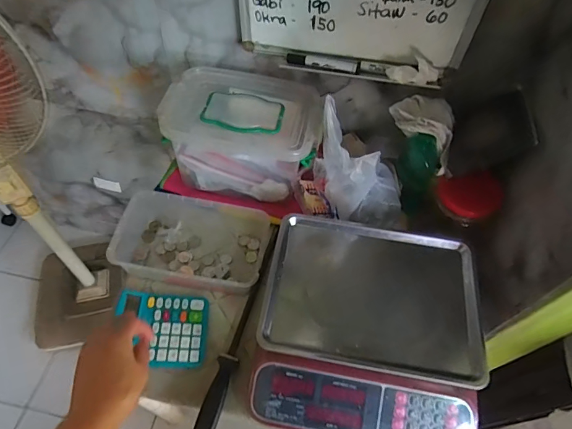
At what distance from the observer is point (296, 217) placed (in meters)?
0.67

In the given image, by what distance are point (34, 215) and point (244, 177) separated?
0.61m

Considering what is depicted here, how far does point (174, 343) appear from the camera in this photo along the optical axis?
2.081 ft

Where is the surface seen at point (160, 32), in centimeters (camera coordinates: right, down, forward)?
(-25.3, -36.7, 79.1)

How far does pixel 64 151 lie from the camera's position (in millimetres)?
1145

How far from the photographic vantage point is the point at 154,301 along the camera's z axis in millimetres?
665

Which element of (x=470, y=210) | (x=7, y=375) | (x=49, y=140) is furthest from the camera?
(x=7, y=375)

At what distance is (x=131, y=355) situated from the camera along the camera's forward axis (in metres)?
0.43

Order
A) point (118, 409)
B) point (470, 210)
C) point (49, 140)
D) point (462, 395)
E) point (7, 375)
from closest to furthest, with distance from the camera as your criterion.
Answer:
point (118, 409) → point (462, 395) → point (470, 210) → point (49, 140) → point (7, 375)

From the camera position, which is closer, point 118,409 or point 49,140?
point 118,409

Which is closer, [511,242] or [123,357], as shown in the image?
[123,357]

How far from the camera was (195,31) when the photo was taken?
77.7 centimetres

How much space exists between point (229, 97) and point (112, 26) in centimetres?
29.1

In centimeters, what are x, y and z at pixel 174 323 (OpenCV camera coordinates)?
(-18.5, 18.1, 65.1)

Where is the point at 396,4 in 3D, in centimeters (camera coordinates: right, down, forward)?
(18.0, -34.3, 64.0)

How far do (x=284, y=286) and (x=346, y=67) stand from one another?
0.64 metres

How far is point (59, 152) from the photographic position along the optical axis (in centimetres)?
115.7

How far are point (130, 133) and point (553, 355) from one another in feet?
3.45

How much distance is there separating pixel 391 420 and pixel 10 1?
1.04m

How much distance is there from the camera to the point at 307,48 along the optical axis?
2.418 feet

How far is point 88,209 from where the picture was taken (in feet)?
4.47

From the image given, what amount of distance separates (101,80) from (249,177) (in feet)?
1.53
